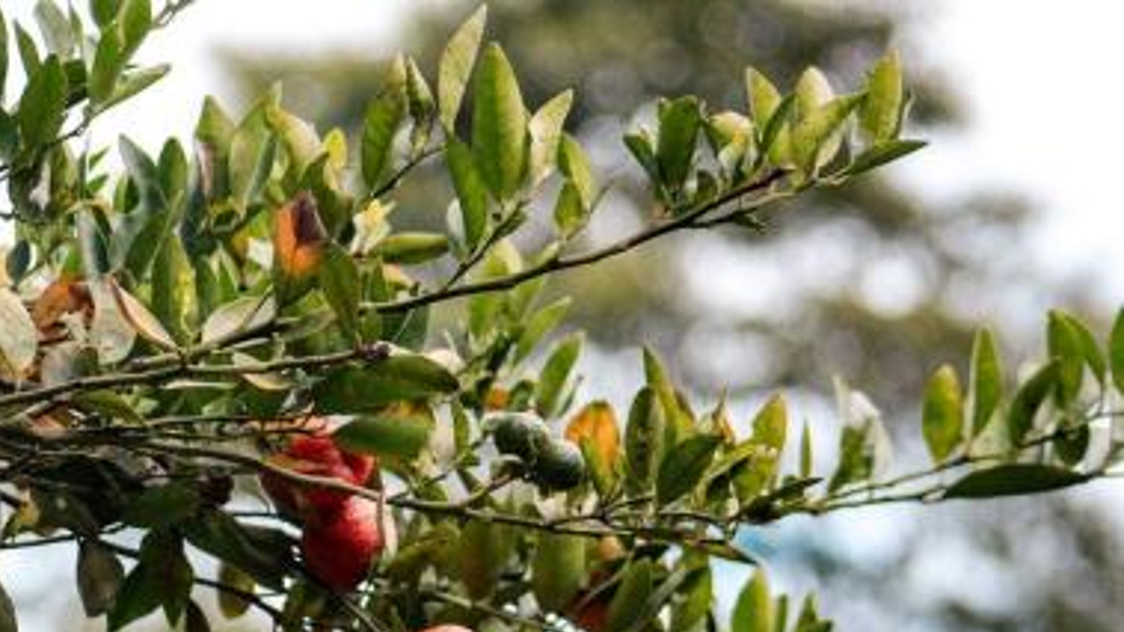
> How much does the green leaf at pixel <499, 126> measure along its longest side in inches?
That's around 1.8 inches.
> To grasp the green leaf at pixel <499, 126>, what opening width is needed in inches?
I'd estimate 0.6 inches.
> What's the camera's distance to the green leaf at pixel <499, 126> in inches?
It's 44.4 inches away.
